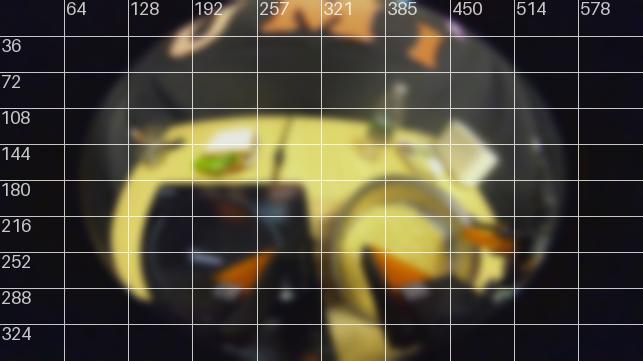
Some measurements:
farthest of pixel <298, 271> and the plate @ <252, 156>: the plate @ <252, 156>
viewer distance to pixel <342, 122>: 482 millimeters
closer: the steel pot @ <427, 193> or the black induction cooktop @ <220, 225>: the black induction cooktop
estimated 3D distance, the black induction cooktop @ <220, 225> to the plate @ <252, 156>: 186 millimeters
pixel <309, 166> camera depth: 320 millimeters
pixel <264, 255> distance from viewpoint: 123 millimeters
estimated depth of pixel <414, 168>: 354 millimeters
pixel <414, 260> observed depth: 193 millimeters
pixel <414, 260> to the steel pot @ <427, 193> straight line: 136 millimeters
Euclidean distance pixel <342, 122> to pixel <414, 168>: 277 millimeters
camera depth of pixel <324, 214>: 250 millimeters
